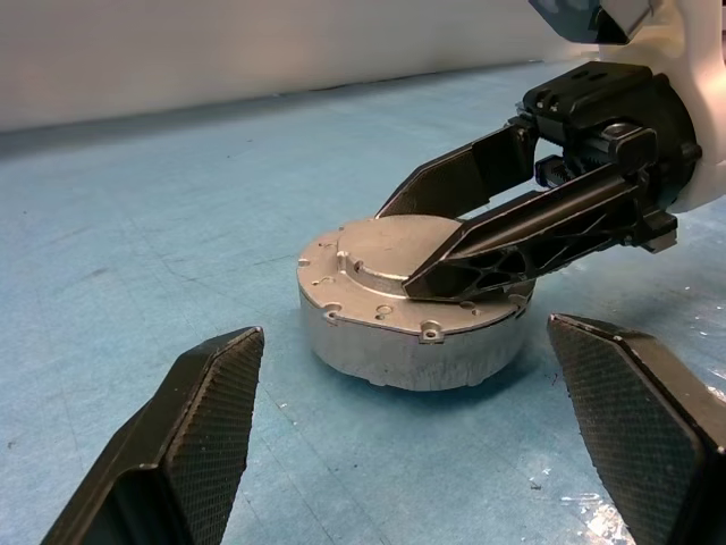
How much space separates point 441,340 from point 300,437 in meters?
0.061

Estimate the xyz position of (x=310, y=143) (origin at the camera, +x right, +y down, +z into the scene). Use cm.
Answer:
(-5.1, -12.7, 42.6)

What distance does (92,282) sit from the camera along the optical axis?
242 millimetres

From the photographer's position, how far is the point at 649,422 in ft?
0.228

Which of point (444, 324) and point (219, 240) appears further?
point (219, 240)

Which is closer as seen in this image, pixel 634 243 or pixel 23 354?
pixel 634 243

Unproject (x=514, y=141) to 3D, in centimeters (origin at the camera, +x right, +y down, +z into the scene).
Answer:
(6.4, -5.8, 18.9)

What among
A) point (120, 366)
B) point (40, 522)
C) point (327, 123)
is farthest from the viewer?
point (327, 123)

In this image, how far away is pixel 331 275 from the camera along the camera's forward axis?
0.173 metres

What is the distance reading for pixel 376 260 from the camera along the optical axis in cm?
16.6

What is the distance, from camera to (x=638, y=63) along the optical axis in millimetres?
148

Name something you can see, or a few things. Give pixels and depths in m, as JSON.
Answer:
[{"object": "motor housing", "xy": [403, 329], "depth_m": 0.144}]

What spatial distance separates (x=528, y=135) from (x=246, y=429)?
16.0cm

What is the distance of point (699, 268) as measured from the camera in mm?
236

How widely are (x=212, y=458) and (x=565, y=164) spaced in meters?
0.161

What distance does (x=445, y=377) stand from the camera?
0.154m

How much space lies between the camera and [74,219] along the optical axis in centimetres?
30.4

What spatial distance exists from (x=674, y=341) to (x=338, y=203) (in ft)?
0.699
